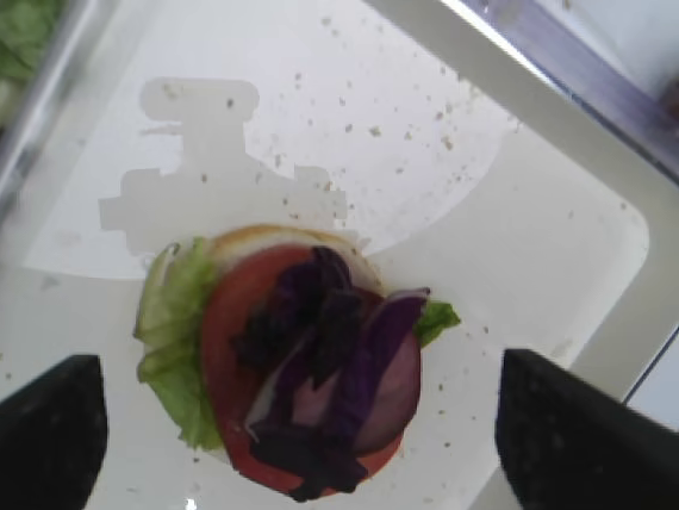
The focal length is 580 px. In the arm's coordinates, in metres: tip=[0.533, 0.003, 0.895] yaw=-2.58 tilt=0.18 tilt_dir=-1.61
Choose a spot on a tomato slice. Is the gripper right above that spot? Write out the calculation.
Tomato slice: pixel (232, 386)
Spot straight below the gripper: (280, 306)
Offset right in the image ≈ -0.016 m
Offset up in the image ≈ -0.029 m
Image right, in the arm's axes = (cos(yaw), sin(yaw)) = (cos(-2.58), sin(-2.58)) = (-0.846, -0.533)
Image up, in the arm's axes = (-sin(yaw), cos(yaw)) = (0.533, -0.846)
Move = offset right × image right + offset up × image up = -0.016 × (-0.846, -0.533) + (-0.029) × (0.533, -0.846) = (-0.002, 0.033) m
Target = tip + move = (0.533, 0.003) + (-0.002, 0.033) = (0.531, 0.036) m
Length of the move = √((-0.002)² + 0.033²) = 0.033 m
Lined up (within 0.02 m)? 0.033 ≥ 0.02, so no
